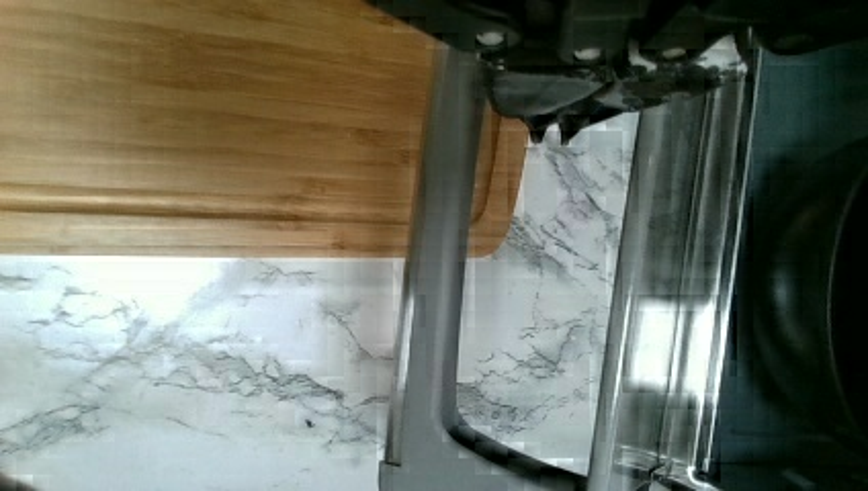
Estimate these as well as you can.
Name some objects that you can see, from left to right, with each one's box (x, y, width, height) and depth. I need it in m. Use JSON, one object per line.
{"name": "wooden cutting board", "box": [0, 0, 526, 258], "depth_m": 0.234}
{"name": "black round pan", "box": [749, 139, 119, 311], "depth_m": 0.275}

